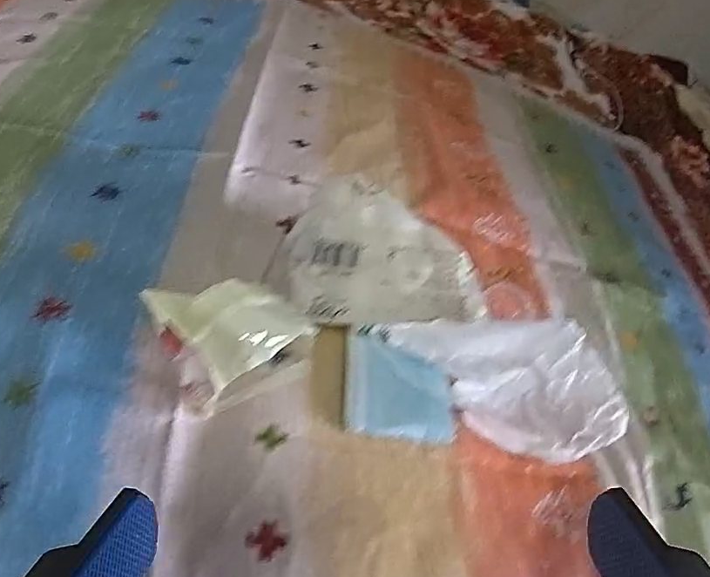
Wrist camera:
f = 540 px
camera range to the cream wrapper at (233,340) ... 256 millimetres
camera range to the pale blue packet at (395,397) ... 317 millimetres
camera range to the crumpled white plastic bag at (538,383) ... 275 millimetres
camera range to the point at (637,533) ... 82 millimetres
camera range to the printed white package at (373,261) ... 317 millimetres
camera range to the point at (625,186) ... 724 millimetres
